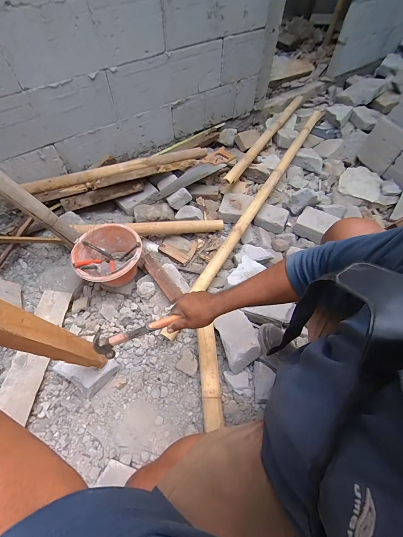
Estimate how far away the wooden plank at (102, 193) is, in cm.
118.7
